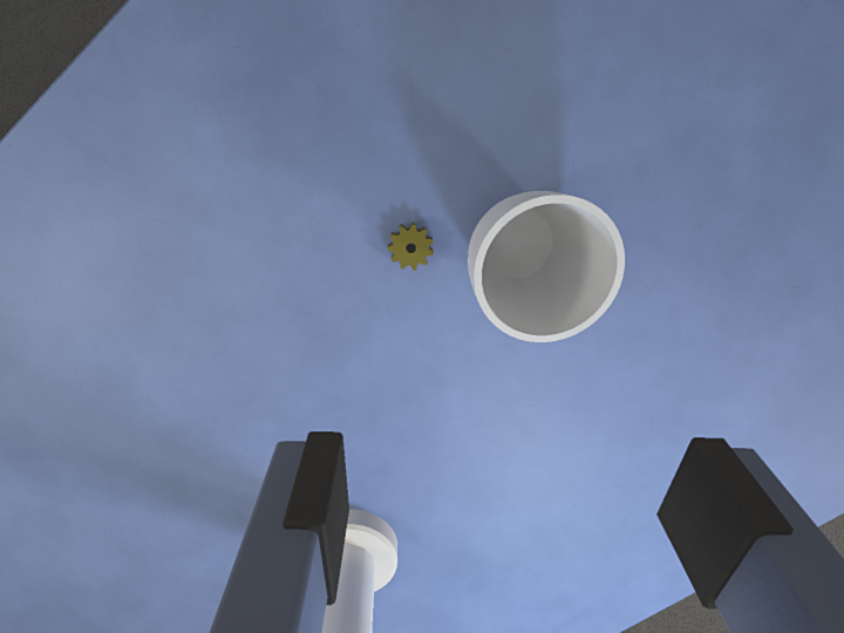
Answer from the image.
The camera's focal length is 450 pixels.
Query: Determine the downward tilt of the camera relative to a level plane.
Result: 69 deg
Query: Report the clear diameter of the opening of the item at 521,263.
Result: 76 mm
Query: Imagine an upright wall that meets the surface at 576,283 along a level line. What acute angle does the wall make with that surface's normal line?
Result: 81 deg
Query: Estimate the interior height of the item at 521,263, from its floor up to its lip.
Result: 73 mm
